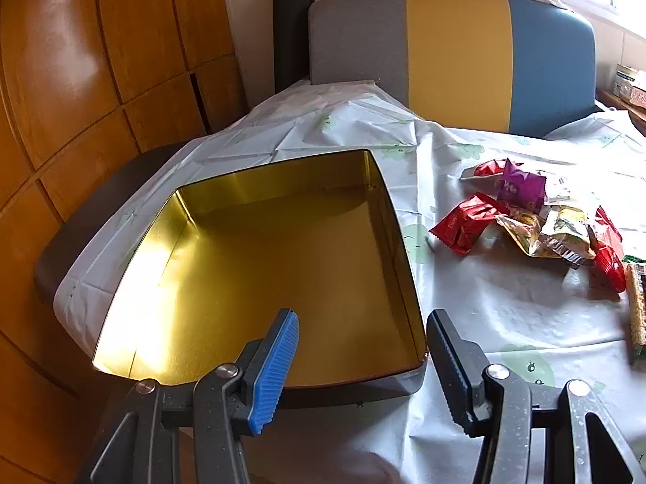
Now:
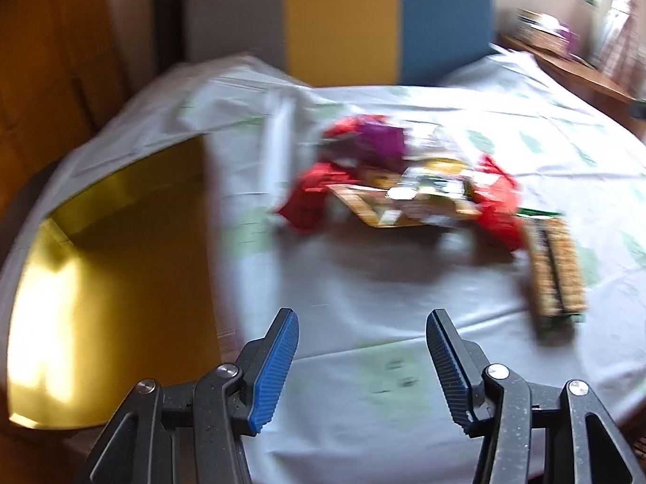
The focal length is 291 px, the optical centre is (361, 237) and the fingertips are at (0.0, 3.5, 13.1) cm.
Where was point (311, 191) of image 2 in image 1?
[475, 218]
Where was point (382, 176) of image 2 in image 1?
[526, 215]
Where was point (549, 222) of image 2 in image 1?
out of view
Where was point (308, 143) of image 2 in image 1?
[454, 176]
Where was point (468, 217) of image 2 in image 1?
[590, 257]
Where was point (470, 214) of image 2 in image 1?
[591, 254]
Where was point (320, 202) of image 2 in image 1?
[481, 228]
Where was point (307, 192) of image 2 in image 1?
[471, 218]
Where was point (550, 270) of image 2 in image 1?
out of view
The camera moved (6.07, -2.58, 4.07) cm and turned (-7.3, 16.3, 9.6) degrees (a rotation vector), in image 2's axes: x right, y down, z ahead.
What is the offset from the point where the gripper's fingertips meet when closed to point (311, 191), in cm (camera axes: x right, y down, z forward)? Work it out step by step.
Same point in image 1: (475, 218)
Lens distortion: too large to triangulate
Depth ≈ 23.7 cm
Right of the camera = (x - centre x) * depth / focal length = (311 - 361) * 23.7 / 291 = -4.1 cm
Down from the camera = (y - centre y) * depth / focal length = (191 - 237) * 23.7 / 291 = -3.7 cm
Offset = (right, down, depth) - fingertips = (-4.1, -3.7, 23.7) - (0.0, 3.5, 13.1) = (-4.1, -7.2, 10.6) cm
Between the fingers? no
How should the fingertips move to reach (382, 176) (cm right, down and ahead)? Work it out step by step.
Same point in image 1: (526, 215)
Lens distortion: too large to triangulate
Depth ≈ 25.1 cm
Right of the camera = (x - centre x) * depth / focal length = (382 - 361) * 25.1 / 291 = 1.8 cm
Down from the camera = (y - centre y) * depth / focal length = (176 - 237) * 25.1 / 291 = -5.3 cm
Offset = (right, down, depth) - fingertips = (1.8, -5.3, 25.1) - (0.0, 3.5, 13.1) = (1.8, -8.8, 12.0) cm
Between the fingers? no
